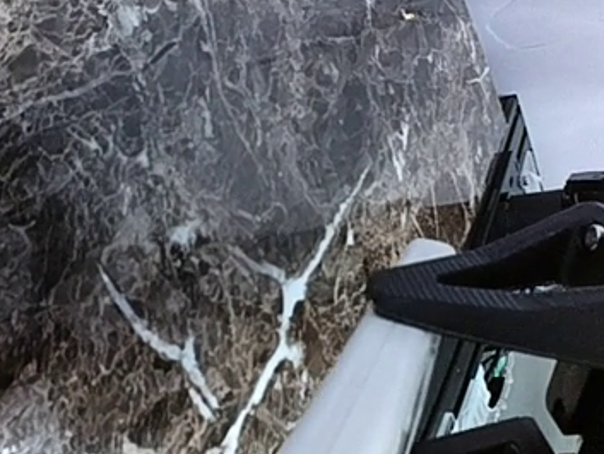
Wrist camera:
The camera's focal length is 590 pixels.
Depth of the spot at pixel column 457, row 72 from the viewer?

About 0.479 meters from the camera.

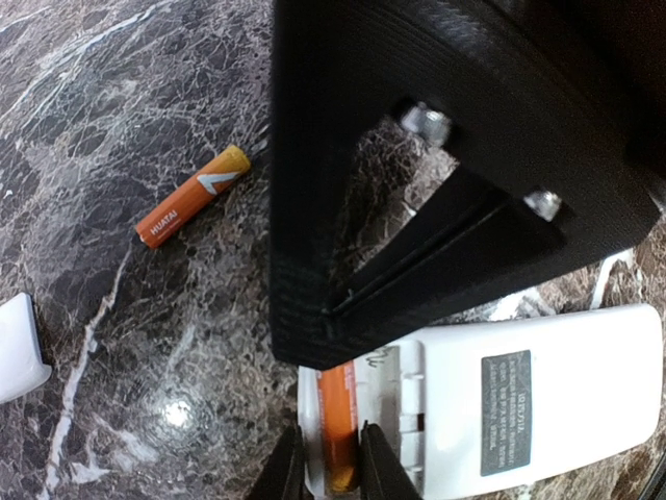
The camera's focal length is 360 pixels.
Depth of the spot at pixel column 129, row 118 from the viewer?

About 0.123 meters from the camera.

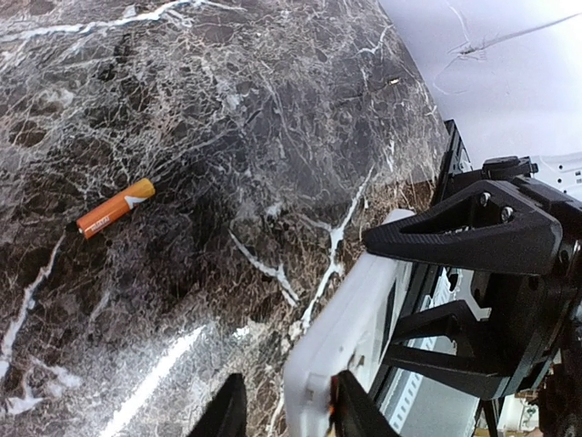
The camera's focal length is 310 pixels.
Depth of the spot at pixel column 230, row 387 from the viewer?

About 0.079 meters from the camera.

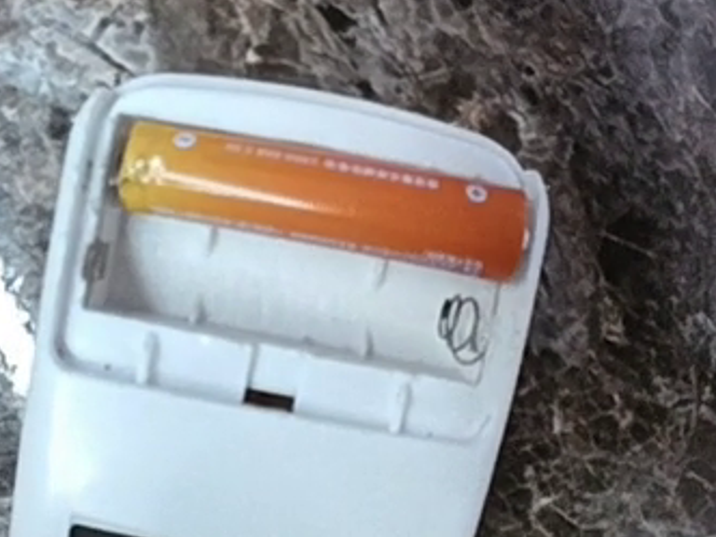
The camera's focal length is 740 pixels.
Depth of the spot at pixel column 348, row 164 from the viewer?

About 0.077 meters from the camera.

